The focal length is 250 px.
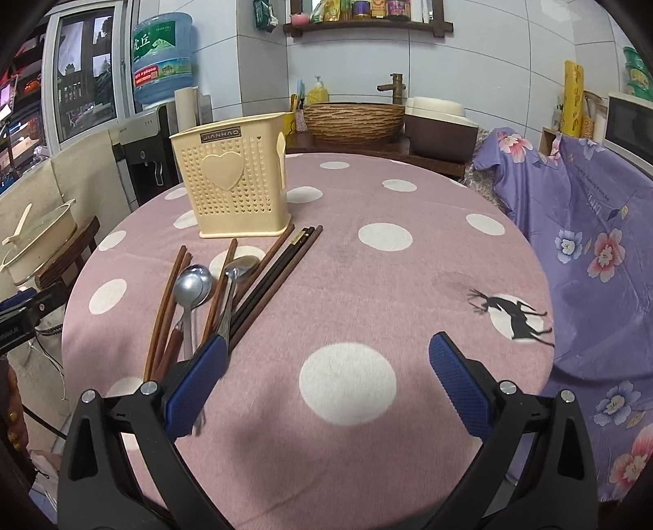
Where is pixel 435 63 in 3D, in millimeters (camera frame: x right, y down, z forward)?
(477, -886, 766)

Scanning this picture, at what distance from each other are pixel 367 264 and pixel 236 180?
0.606 ft

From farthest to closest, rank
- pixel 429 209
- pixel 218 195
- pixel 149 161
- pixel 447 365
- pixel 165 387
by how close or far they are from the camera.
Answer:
1. pixel 149 161
2. pixel 429 209
3. pixel 218 195
4. pixel 447 365
5. pixel 165 387

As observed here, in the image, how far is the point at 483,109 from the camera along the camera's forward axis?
2.685ft

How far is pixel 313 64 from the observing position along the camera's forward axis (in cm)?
93.1

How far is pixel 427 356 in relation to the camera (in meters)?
0.180

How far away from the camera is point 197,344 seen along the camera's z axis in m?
0.193

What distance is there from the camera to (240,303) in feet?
0.759

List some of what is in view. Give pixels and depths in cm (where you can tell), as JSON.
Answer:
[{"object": "large steel spoon", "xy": [192, 285], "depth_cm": 22.9}, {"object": "basket sink", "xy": [355, 120], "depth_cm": 69.4}, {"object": "pink polka-dot table", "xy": [367, 285], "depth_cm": 24.9}, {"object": "purple floral cloth", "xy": [592, 228]}, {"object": "cream perforated utensil holder", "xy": [237, 183], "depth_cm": 28.2}, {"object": "smaller spoon", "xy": [235, 274], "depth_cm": 24.7}]

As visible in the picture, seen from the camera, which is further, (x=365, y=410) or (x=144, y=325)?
(x=144, y=325)

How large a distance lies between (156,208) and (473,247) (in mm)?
592

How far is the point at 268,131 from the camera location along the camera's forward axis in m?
0.241

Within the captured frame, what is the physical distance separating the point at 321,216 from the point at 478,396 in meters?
0.330

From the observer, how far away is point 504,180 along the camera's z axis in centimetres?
56.2

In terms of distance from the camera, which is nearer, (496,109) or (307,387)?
(307,387)

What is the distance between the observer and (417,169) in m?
0.559

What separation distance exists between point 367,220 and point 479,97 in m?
1.029

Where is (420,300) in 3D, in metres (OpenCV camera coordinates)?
(0.090, 0.036, 0.229)
